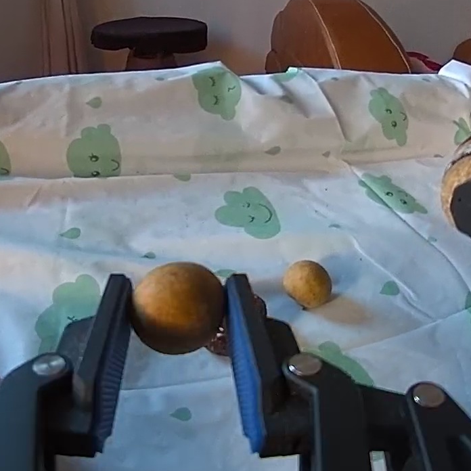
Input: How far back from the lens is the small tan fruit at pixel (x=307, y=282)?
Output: 20.4 cm, roughly.
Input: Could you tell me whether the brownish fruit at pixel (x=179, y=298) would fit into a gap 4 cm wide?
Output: Yep.
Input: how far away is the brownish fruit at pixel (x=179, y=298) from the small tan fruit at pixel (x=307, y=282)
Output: That's roughly 12.3 cm.
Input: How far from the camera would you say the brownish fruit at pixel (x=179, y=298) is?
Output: Roughly 10.3 cm.
